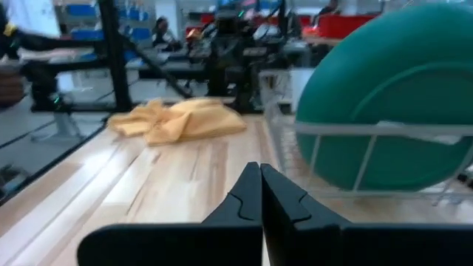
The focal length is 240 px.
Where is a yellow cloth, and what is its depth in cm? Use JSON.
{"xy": [197, 119], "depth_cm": 56.6}
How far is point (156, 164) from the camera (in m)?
0.459
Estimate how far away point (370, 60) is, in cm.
23.7
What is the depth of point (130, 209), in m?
0.341
